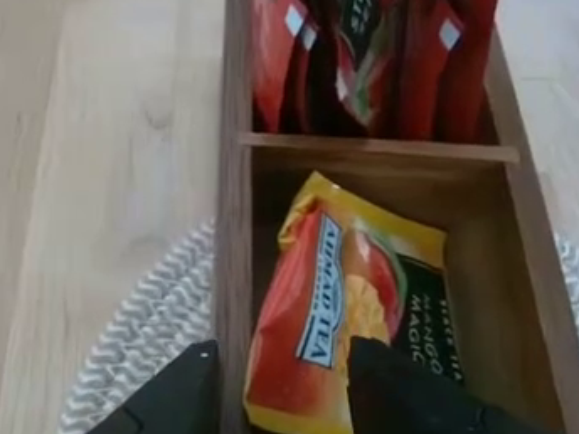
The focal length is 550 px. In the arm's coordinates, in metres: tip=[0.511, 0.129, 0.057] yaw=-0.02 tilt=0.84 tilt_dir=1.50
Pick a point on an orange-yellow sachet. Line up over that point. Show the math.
Orange-yellow sachet: at (342, 320)
Spot straight below the gripper: (278, 352)
Gap right in the image ≈ 0.014 m
Gap up in the image ≈ 0.007 m
Image right, in the arm's axes = (cos(yaw), sin(yaw)) = (cos(-0.02), sin(-0.02)) = (1.000, -0.020)
Image up, in the arm's axes = (-sin(yaw), cos(yaw)) = (0.020, 1.000)
Move = gap right * image right + gap up * image up = 0.014 * (1.000, -0.020) + 0.007 * (0.020, 1.000) = (0.014, 0.007) m
Target = tip + move = (0.511, 0.129) + (0.014, 0.007) = (0.525, 0.136) m
Distance to move = sqrt(0.014^2 + 0.007^2) = 0.016 m
Lined up already (within 0.02 m)? 0.016 < 0.02, so yes
